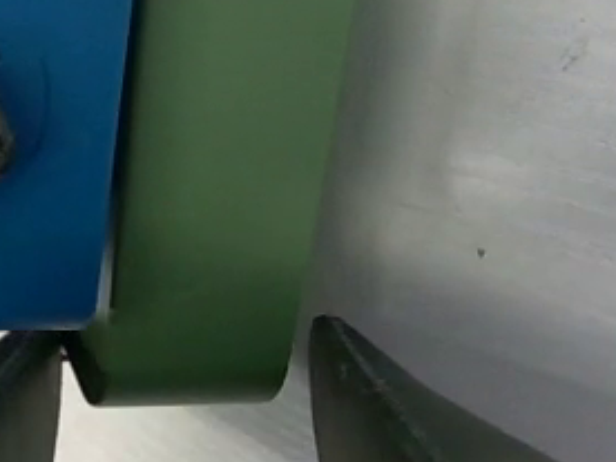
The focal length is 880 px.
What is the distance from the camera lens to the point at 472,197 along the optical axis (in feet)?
0.441

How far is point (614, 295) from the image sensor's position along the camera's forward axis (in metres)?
0.126

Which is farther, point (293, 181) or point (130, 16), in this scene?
point (293, 181)

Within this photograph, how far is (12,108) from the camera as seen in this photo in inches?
3.68

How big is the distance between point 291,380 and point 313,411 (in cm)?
1.6

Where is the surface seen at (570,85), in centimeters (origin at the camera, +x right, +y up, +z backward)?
(3.5, 2.0, -12.4)

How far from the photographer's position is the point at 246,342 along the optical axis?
12.4 centimetres

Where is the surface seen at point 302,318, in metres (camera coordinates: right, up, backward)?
(-0.001, -0.015, -0.156)

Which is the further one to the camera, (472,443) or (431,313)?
(431,313)

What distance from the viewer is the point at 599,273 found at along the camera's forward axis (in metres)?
0.127

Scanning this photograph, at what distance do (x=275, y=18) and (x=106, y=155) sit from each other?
27 millimetres

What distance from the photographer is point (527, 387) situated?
13.5 centimetres

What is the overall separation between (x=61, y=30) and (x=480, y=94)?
0.210 feet

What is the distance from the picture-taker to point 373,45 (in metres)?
0.139

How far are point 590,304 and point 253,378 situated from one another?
4.8 centimetres

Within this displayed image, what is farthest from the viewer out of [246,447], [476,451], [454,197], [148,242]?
[246,447]

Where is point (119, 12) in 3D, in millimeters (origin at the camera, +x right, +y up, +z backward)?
(-21, 24, -95)

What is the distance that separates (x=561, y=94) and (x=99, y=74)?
0.210 ft

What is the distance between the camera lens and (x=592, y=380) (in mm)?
130

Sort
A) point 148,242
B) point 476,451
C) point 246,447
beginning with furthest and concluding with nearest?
1. point 246,447
2. point 148,242
3. point 476,451

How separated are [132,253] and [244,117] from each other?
22mm

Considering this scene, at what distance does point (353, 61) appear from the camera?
5.55 inches
